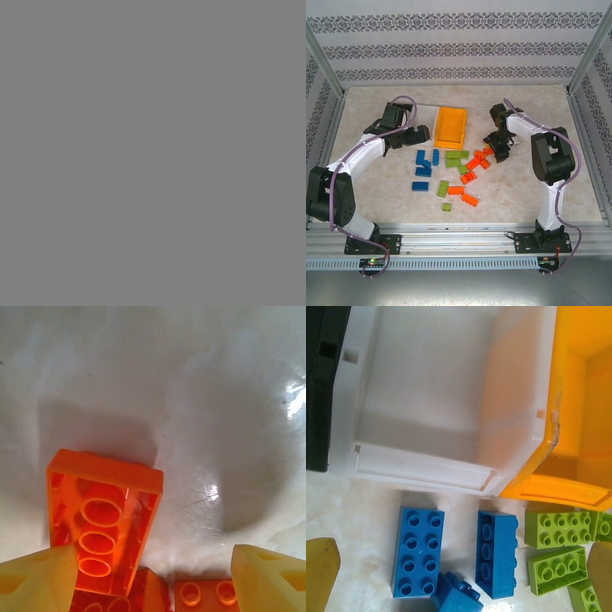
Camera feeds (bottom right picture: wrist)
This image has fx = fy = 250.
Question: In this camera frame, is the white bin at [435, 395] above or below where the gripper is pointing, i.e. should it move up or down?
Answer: It has to go up to point at the white bin at [435, 395].

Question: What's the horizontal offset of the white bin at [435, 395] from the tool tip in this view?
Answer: 2.5 cm to the left to line up with the white bin at [435, 395].

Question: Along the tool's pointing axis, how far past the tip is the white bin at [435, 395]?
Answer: 14.7 cm from the fingertips.

